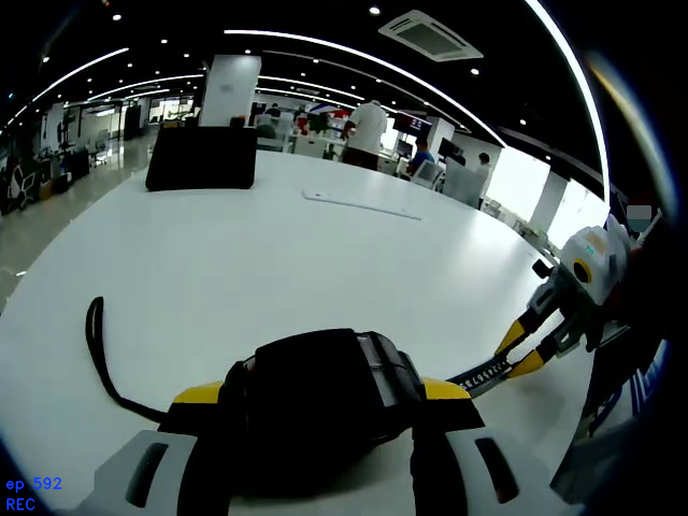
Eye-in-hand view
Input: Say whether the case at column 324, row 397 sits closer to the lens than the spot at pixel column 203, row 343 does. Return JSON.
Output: {"value": true}
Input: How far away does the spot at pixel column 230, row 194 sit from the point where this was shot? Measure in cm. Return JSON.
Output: {"value_cm": 35.0}
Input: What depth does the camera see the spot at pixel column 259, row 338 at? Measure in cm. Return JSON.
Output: {"value_cm": 15.8}
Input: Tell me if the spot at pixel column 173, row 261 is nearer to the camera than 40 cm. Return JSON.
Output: {"value": true}
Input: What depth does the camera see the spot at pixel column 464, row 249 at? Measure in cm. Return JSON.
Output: {"value_cm": 42.0}
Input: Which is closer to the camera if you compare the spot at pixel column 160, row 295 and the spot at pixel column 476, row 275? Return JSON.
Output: {"value": "spot at pixel column 160, row 295"}
